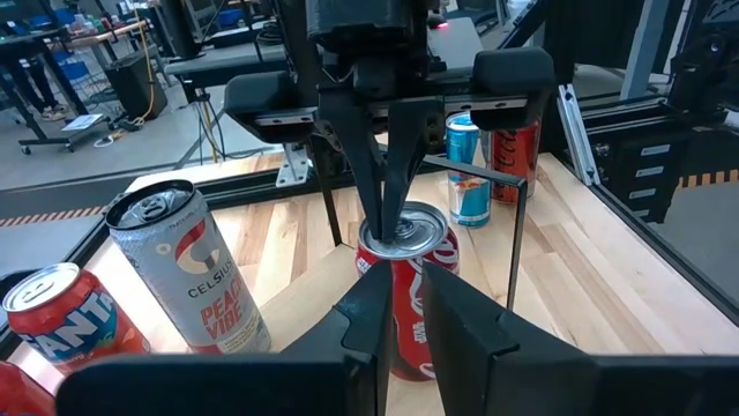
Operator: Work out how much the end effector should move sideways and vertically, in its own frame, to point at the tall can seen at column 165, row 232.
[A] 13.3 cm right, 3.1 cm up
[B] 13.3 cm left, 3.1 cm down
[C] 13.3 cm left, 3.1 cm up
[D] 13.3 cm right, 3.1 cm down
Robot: B
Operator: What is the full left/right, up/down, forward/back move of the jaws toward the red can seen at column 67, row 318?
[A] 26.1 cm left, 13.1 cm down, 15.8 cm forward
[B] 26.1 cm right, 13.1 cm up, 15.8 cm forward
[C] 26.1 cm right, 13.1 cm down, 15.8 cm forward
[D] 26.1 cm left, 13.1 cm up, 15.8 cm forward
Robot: A
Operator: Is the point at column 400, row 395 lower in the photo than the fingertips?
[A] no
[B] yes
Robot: B
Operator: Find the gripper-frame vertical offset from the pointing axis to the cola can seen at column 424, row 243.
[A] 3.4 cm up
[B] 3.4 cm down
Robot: B
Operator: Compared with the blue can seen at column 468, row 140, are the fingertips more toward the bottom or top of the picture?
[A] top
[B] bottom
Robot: B
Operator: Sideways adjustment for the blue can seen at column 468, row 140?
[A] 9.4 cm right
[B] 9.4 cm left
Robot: A
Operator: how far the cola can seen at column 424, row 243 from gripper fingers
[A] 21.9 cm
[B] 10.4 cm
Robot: B
